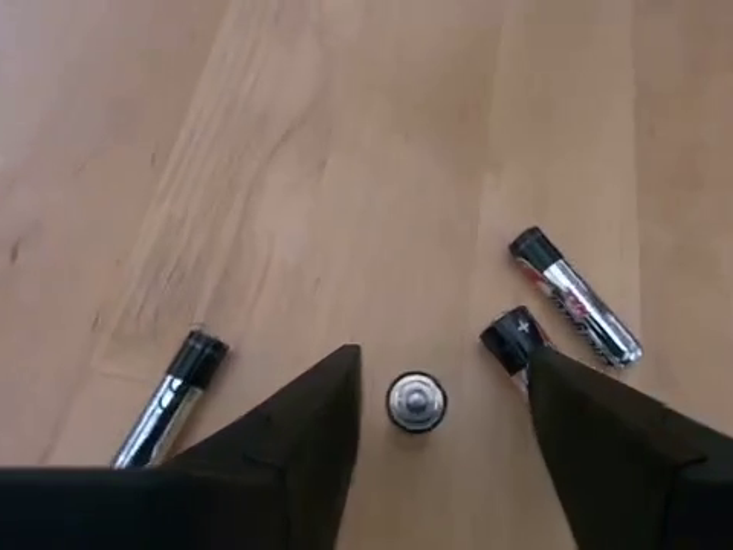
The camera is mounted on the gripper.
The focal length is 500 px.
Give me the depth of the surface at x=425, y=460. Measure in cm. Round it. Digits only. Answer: 12
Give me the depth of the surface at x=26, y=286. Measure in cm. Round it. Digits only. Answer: 14
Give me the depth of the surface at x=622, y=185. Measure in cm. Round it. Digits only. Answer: 14
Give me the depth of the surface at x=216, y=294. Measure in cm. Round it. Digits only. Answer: 14
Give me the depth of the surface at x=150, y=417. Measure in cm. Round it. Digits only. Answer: 12
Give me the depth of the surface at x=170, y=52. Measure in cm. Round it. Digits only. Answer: 17
